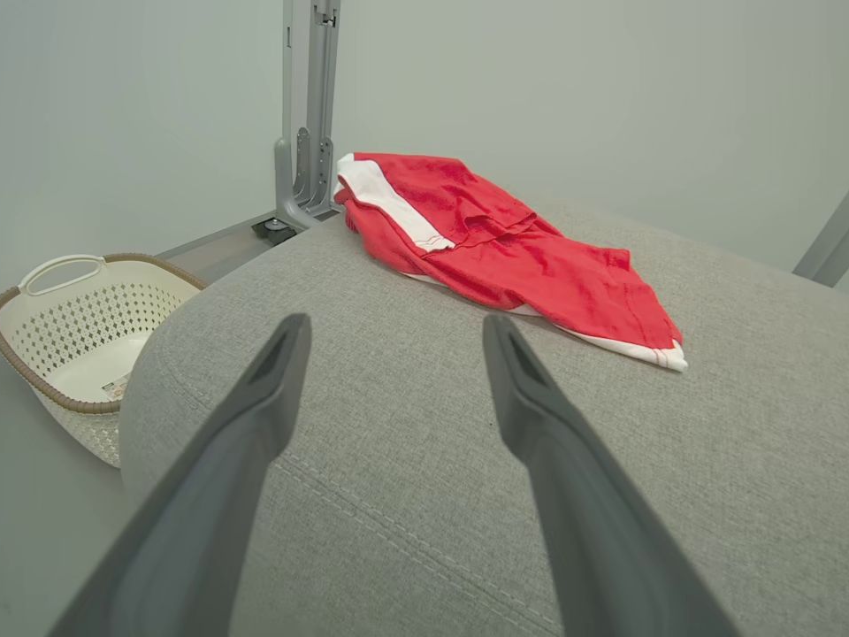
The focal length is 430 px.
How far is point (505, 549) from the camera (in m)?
0.19
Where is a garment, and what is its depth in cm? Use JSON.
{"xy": [443, 226], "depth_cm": 38.0}
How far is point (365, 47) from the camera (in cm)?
88.8
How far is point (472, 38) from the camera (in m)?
0.78
